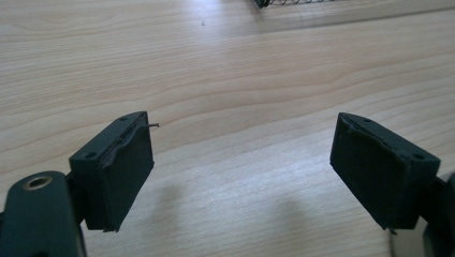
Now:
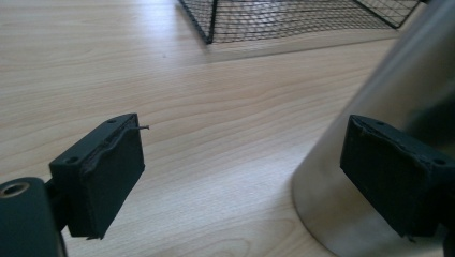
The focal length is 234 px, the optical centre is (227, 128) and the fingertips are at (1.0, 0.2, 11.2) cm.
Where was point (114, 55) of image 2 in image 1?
[140, 22]
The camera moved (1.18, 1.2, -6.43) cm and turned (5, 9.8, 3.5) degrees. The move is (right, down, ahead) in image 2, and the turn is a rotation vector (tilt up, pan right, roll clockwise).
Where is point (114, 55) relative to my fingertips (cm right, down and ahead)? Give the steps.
Same point in image 1: (140, 22)
Lens distortion: small
Corrected for the turn = (140, 22) rotated by (-5, -9.8, -3.5) degrees = (89, 45)
Disparity in x = 89 - 114 = -25 px
Pixels from centre = 89 - 227 = -138 px
Depth = (focal length * move right - pixels from centre * move ahead) / disparity = (234 * 1.18 - (-138) * (-6.43)) / (-25) = (276.12 - 887.34) / (-25) = -611.22 / (-25) = 24.4 cm
Right of the camera ≈ -11.9 cm
Down from the camera ≈ -7.8 cm
From the fingertips = (right, down, depth) - fingertips = (-11.9, -7.8, 24.4) - (1.0, 0.2, 11.2) = (-12.9, -8.0, 13.2) cm
Is that point where the fingertips would close? no
